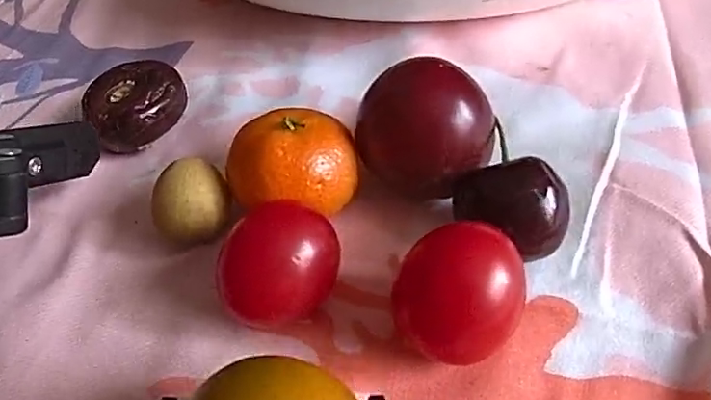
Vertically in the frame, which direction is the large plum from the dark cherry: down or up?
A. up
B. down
A.
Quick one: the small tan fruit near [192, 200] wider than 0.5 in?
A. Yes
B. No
A.
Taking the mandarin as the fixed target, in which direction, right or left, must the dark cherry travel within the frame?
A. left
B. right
A.
